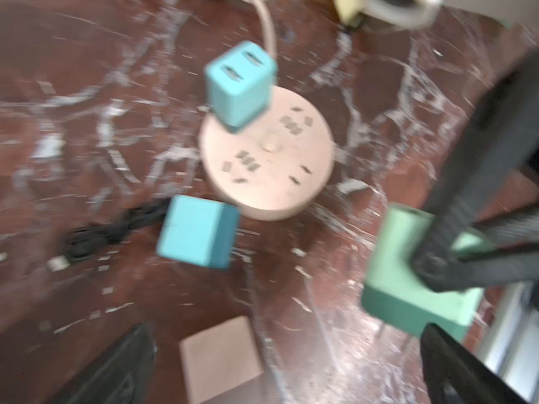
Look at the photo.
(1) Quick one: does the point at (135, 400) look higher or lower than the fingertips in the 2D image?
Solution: lower
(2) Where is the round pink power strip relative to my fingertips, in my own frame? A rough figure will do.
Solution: left 1 cm, up 1 cm and forward 13 cm
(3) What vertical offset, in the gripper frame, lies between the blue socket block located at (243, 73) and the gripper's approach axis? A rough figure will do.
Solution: up 7 cm
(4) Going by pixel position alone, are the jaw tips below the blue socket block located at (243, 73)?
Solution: yes
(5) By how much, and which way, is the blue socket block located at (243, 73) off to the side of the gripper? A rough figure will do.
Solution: left 3 cm
